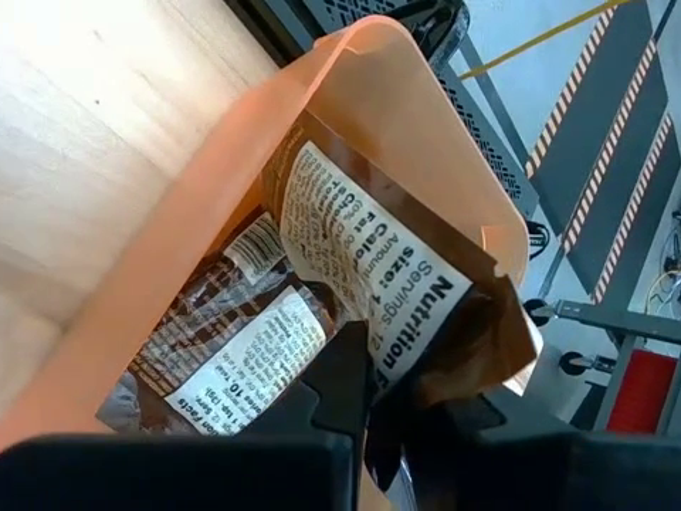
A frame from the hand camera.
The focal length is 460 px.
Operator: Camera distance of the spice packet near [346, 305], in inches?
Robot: The camera is 4.3 inches from the spice packet near [346, 305].
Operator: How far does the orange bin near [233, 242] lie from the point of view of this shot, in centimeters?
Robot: That's 16.4 centimeters.
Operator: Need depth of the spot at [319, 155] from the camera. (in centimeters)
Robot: About 10.9 centimeters.
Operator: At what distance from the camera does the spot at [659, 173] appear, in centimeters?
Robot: Maybe 295.2 centimeters.
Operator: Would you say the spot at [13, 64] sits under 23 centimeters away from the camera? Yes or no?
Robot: Yes.
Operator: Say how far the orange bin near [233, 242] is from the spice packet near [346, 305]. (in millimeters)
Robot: 69 millimeters
